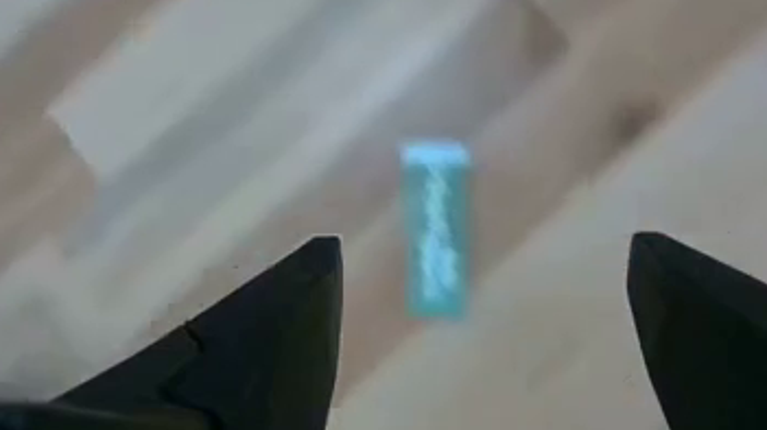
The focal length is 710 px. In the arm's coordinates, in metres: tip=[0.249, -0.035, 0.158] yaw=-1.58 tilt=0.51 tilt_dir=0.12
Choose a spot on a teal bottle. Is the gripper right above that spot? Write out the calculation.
Teal bottle: pixel (435, 230)
Where the gripper would land: (479, 263)
Gap right in the picture ≈ -0.016 m
Gap up in the picture ≈ 0.013 m
Picture right, in the arm's axes = (cos(yaw), sin(yaw)) = (cos(-1.58), sin(-1.58)) = (-0.009, -1.000)
Picture up, in the arm's axes = (-sin(yaw), cos(yaw)) = (1.000, -0.009)
Move = gap right × picture right + gap up × picture up = -0.016 × (-0.009, -1.000) + 0.013 × (1.000, -0.009) = (0.013, 0.016) m
New position = tip + move = (0.249, -0.035) + (0.013, 0.016) = (0.262, -0.019) m
Distance to move = √(0.013² + 0.016²) = 0.021 m
Lined up (within 0.02 m)? 0.021 ≥ 0.02, so no
